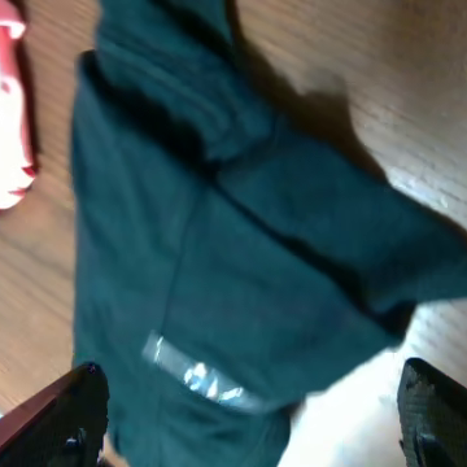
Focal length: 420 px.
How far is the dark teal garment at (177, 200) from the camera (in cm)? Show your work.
Physical size ≈ 13.7 cm
Opposite edges: (78, 78), (328, 386)
Size in pixels = √((328 − 78)² + (386 − 78)²) = 397 px
Depth = focal length × physical size / size in pixels = 420 × 13.7 / 397 = 14.5 cm
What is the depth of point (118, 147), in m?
0.137
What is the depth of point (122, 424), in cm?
20.8
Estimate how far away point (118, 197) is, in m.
0.149
